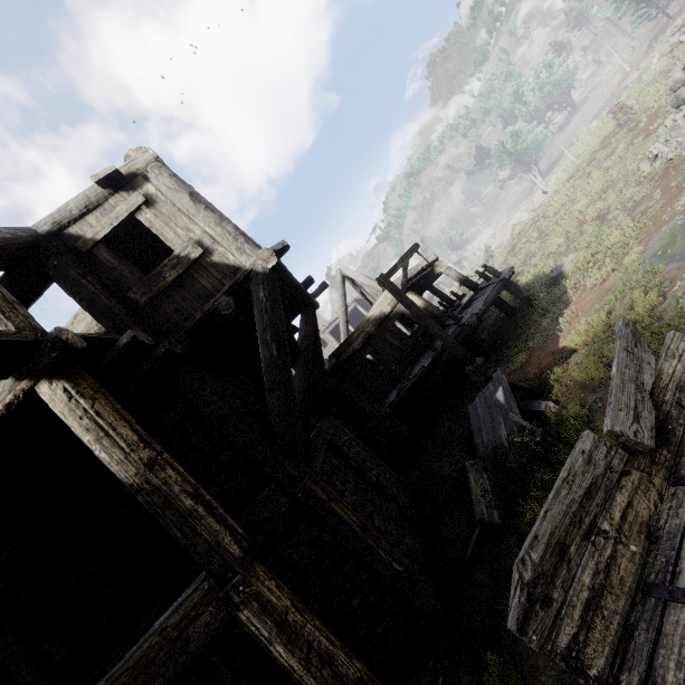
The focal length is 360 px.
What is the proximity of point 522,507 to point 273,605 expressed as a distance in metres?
3.77

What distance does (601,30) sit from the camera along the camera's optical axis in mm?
61055

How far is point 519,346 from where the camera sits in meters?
11.3

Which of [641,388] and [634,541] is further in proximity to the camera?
[641,388]

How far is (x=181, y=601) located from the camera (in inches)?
124

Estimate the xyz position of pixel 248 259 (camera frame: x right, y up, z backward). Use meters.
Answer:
(-1.50, 1.33, -5.73)

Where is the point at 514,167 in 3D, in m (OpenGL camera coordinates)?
(27.12, 27.68, -55.51)

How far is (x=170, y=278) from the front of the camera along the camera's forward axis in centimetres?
578

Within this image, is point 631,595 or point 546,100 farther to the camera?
point 546,100

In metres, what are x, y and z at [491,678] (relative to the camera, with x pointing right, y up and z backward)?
(1.42, -3.20, -3.41)

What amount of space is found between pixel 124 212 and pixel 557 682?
7.82 metres

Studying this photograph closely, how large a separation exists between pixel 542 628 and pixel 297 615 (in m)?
2.01

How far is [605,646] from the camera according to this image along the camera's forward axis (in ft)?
6.89

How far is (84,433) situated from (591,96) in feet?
284

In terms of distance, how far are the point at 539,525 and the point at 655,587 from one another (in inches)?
25.8

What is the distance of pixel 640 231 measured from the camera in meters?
9.34

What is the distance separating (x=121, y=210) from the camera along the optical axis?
19.2ft

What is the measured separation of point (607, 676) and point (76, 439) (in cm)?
631

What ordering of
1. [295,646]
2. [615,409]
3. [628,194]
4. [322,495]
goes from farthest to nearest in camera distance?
[628,194], [322,495], [295,646], [615,409]

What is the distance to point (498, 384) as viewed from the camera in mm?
7632

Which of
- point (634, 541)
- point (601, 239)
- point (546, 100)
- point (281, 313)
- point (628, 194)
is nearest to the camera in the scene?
point (634, 541)

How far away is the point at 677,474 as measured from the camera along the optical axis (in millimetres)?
2586

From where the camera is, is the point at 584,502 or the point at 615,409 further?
the point at 615,409
